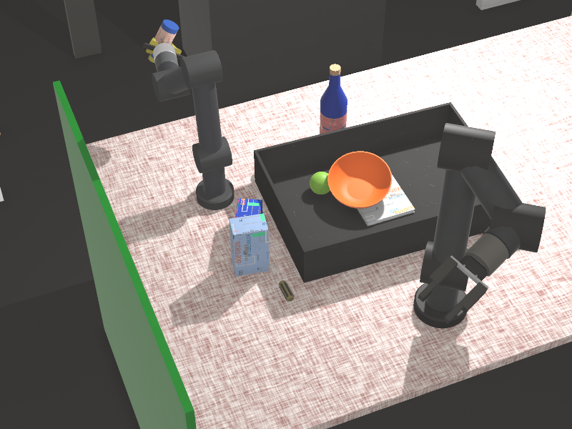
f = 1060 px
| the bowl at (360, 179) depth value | 2.97 metres |
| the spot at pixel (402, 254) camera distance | 2.82 metres |
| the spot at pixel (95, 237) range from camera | 3.04 metres |
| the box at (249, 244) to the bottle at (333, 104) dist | 0.51 metres |
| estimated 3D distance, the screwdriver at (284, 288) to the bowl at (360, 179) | 0.43 metres |
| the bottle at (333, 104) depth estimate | 2.95 metres |
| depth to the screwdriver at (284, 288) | 2.72 metres |
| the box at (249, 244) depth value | 2.70 metres |
